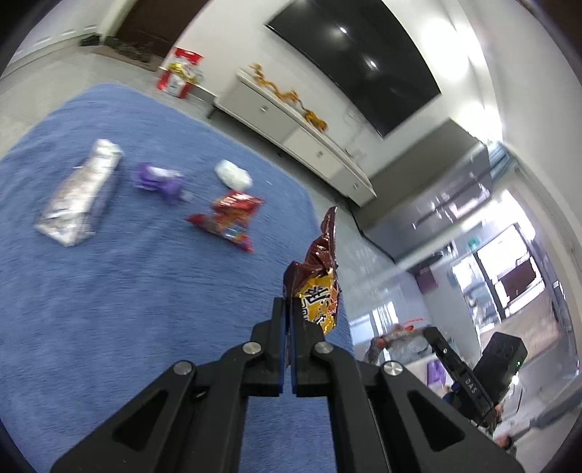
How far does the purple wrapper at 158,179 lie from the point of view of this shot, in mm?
228

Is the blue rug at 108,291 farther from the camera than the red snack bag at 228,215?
no

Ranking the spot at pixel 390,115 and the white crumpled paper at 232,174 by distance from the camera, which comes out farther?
spot at pixel 390,115

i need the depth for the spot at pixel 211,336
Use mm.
205

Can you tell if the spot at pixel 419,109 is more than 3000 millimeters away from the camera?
no

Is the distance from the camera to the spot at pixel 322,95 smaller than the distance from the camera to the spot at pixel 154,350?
no

